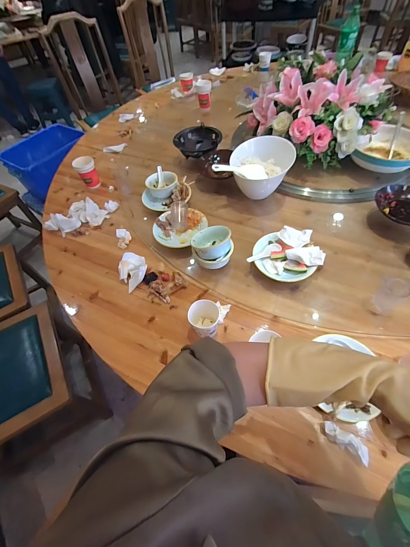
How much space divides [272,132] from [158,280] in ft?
2.328

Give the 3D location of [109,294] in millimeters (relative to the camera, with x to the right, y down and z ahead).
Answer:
(-267, 59, 715)

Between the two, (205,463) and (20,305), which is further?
(20,305)

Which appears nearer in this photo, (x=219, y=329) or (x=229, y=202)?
(x=219, y=329)

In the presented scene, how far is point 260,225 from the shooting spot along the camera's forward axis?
2.780 feet

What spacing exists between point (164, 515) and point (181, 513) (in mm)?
12

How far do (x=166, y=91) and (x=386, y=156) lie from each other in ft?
4.325

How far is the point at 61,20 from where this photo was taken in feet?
5.778

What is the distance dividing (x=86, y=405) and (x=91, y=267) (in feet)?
2.849

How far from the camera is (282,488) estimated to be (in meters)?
0.255

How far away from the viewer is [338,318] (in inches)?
23.96

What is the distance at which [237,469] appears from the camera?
207 mm

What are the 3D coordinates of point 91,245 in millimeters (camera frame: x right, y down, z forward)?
(-374, -92, 846)

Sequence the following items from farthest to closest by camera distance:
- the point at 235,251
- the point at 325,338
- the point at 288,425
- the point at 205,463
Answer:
the point at 235,251 → the point at 325,338 → the point at 288,425 → the point at 205,463

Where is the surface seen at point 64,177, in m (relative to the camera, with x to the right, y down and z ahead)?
(-0.598, -0.406, 1.094)

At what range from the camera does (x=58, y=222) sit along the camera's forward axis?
0.870 meters

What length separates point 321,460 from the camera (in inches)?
18.29

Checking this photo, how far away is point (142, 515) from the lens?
0.459 feet

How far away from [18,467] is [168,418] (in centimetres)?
138.8

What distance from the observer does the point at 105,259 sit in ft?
2.640

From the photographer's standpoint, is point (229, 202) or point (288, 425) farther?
point (229, 202)

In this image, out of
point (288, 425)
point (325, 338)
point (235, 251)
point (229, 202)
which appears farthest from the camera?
point (229, 202)

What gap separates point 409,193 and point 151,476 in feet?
3.109
